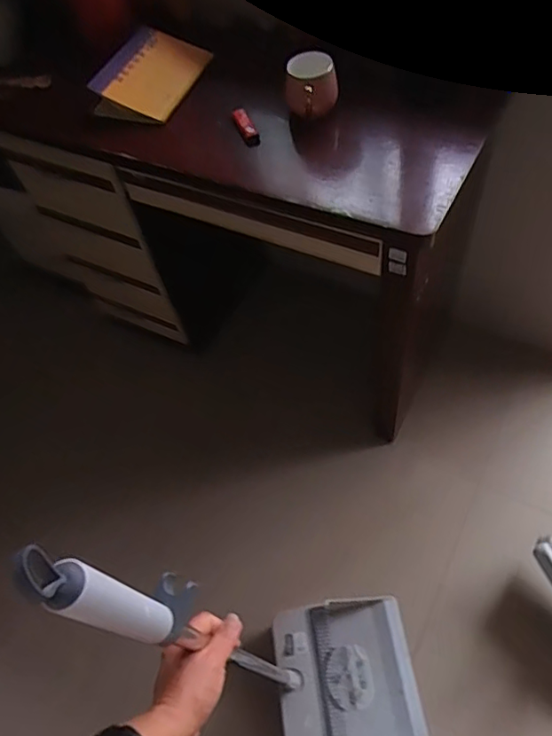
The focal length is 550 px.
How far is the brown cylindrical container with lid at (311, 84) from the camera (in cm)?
85.2
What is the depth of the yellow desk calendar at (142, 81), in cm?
98.4
